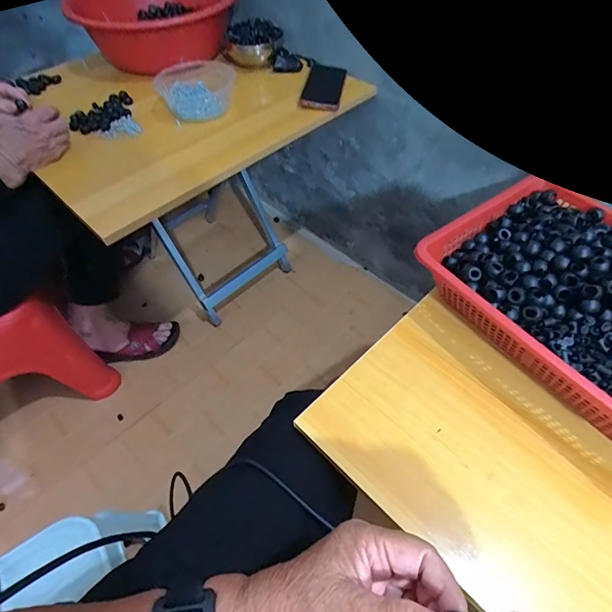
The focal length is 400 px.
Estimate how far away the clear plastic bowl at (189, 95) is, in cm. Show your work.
Endpoints: (153, 85), (233, 85)
Physical span ≈ 15.9 cm
Span in the image = 233 − 153 = 80 px
Depth = focal length × physical span / span in the image = 400 × 15.9 / 80 = 79.5 cm
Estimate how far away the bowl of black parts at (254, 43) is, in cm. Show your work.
Endpoints: (225, 36), (283, 36)
Physical span ≈ 13.0 cm
Span in the image = 283 − 225 = 58 px
Depth = focal length × physical span / span in the image = 400 × 13.0 / 58 = 89.7 cm
